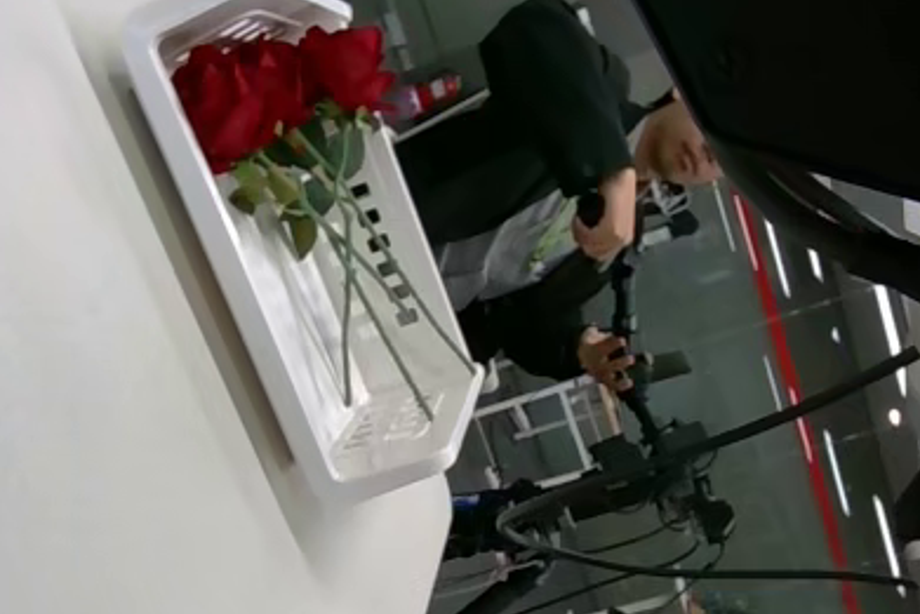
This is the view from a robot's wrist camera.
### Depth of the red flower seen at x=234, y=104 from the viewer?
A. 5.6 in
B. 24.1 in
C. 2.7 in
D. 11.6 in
B

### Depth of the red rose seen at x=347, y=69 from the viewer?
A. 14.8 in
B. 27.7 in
B

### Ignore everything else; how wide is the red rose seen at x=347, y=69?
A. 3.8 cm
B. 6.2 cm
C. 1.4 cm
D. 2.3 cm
B

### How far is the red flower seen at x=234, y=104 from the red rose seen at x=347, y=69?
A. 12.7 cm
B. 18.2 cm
A

